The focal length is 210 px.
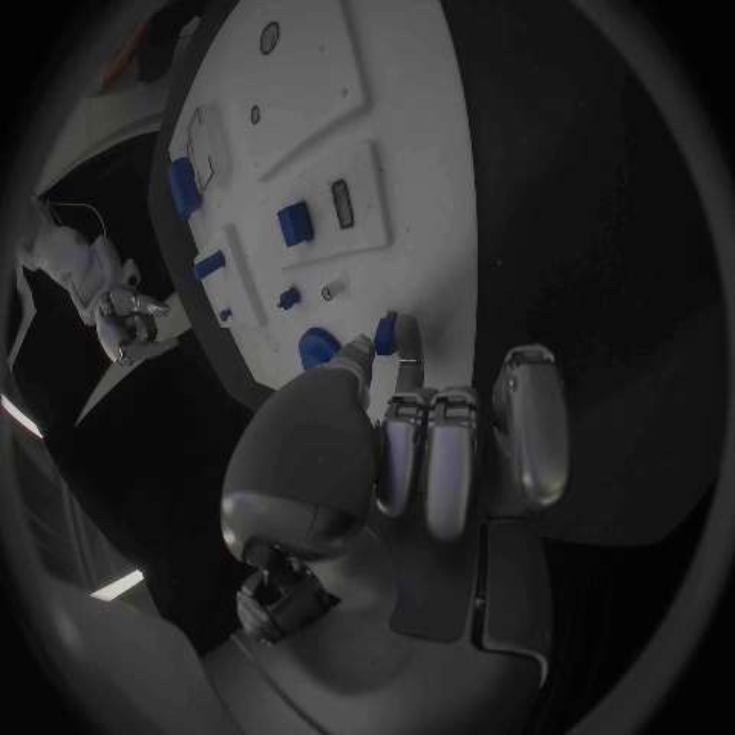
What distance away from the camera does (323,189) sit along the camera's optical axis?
0.363 feet

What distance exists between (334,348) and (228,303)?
7.20 inches

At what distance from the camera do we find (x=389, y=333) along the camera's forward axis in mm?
137

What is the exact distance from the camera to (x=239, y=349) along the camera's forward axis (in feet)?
1.17

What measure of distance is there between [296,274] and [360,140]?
0.362 ft

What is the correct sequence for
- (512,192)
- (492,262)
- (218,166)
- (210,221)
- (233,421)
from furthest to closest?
(233,421)
(210,221)
(218,166)
(492,262)
(512,192)

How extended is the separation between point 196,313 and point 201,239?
0.915 feet

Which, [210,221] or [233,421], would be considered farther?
[233,421]

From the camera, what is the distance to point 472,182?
8.0 centimetres

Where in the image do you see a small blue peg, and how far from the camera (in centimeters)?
(385, 329), 13.7 centimeters

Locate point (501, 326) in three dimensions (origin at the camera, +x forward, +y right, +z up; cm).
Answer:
(11.6, 8.1, 2.1)

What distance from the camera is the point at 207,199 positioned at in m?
0.18

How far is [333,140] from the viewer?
0.320 feet

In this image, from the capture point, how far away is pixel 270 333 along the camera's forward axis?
0.835ft

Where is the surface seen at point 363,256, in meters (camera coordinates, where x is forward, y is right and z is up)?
(0.134, -0.005, 0.061)

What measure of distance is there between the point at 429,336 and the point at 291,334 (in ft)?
0.52

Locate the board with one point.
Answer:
(397, 124)

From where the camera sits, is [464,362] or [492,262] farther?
[464,362]

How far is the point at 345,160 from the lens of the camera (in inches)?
3.74
